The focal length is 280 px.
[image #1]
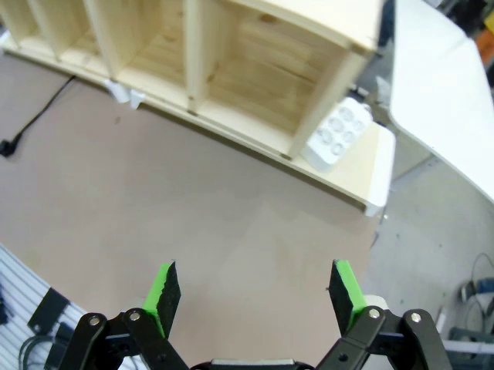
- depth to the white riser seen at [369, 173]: 0.54 m
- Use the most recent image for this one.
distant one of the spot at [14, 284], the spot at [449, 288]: The spot at [449, 288]
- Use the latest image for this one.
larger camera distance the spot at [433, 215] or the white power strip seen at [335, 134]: The spot at [433, 215]
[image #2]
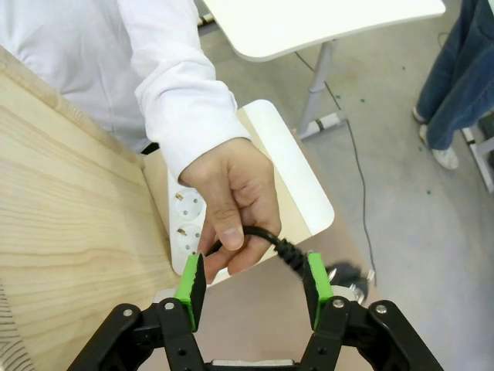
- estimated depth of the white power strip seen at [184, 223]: 0.32 m
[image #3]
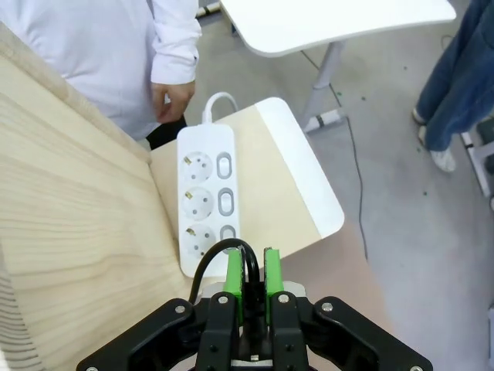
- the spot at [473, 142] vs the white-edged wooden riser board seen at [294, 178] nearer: The white-edged wooden riser board seen at [294, 178]
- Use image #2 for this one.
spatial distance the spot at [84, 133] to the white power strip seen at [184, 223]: 0.15 m
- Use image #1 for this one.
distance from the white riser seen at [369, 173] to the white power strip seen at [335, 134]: 0.11 m
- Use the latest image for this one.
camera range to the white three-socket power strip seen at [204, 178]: 0.32 m
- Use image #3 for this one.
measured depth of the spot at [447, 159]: 1.27 m
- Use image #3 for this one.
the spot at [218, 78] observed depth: 1.42 m
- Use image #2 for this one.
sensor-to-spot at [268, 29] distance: 0.48 m
